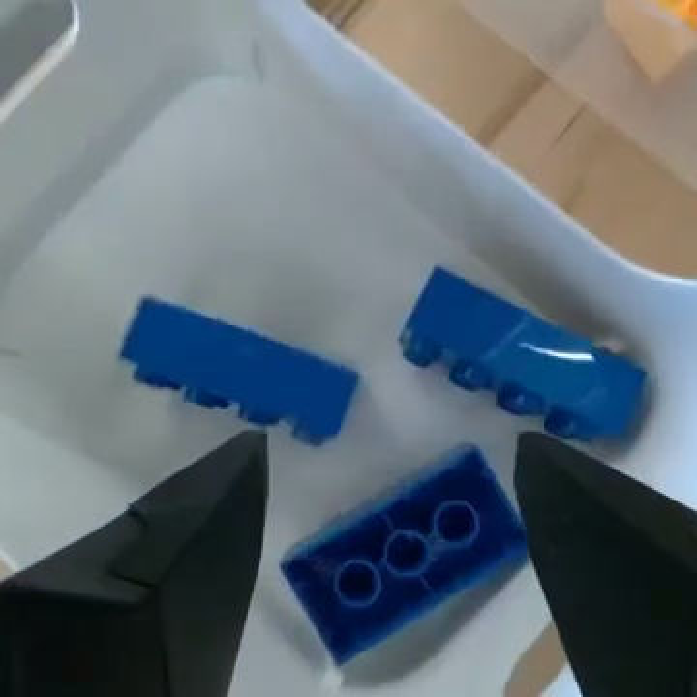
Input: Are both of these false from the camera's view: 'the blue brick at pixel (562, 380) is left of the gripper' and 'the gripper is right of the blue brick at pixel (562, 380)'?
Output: yes
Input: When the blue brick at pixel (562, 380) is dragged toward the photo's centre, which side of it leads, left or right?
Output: left
